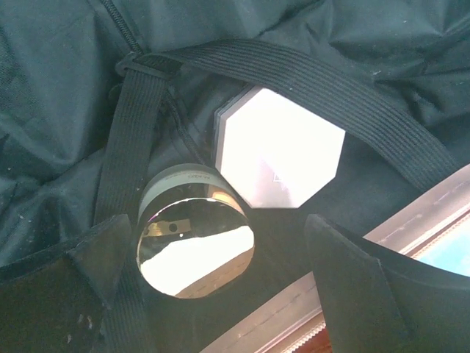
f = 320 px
The left/right gap between the gripper fingers and the luggage at pixel (33,167) measures 3.9 inches left.
In this image, the depth of the luggage at pixel (33,167) is roughly 6.7 inches.
